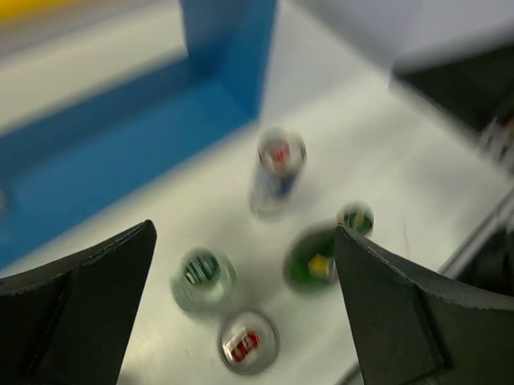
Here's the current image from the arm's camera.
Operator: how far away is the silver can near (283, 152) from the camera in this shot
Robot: about 13.1 in
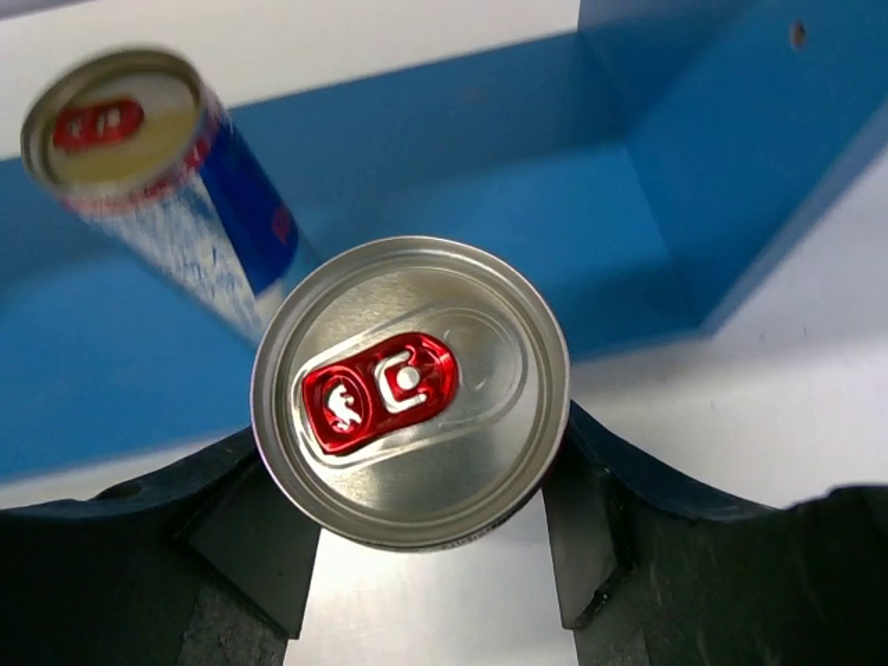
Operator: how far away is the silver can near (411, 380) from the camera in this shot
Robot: about 3.5 in
